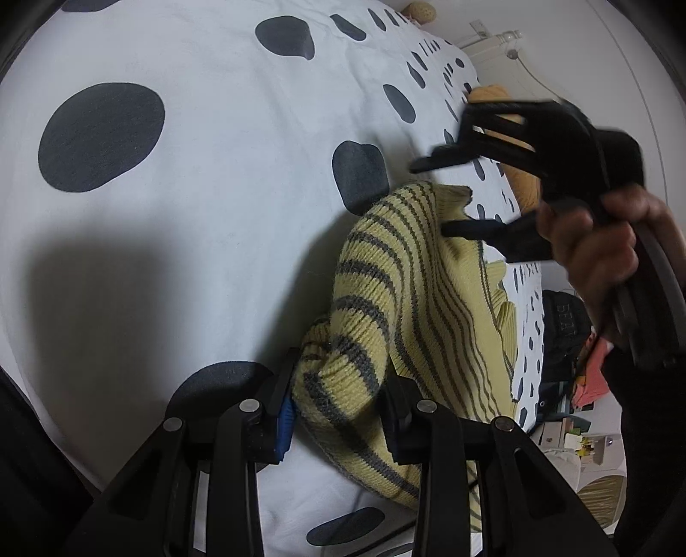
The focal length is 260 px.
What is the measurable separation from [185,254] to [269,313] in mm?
47

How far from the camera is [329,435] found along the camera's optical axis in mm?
92

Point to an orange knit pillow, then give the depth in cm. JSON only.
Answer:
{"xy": [519, 180], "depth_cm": 92.9}

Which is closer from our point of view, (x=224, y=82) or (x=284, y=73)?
(x=224, y=82)

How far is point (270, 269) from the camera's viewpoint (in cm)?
12.3

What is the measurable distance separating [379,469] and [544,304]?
7.010 ft

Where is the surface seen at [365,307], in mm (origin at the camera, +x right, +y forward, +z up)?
(11, 105, -8)

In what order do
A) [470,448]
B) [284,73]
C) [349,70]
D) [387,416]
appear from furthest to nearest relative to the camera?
[349,70]
[284,73]
[387,416]
[470,448]

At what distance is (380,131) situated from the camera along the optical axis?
211 millimetres

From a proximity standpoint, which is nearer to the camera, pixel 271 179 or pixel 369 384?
pixel 369 384

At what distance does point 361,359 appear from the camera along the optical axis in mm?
92

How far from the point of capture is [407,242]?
165mm

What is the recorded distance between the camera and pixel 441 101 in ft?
1.342

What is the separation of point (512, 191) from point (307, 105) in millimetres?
1214

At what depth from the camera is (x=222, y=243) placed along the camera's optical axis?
10.6cm

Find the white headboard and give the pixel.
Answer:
[497,47]

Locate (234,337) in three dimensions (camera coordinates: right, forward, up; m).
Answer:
(-0.045, 0.107, -0.021)

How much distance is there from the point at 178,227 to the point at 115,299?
0.039m

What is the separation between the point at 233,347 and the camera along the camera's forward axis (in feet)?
0.349
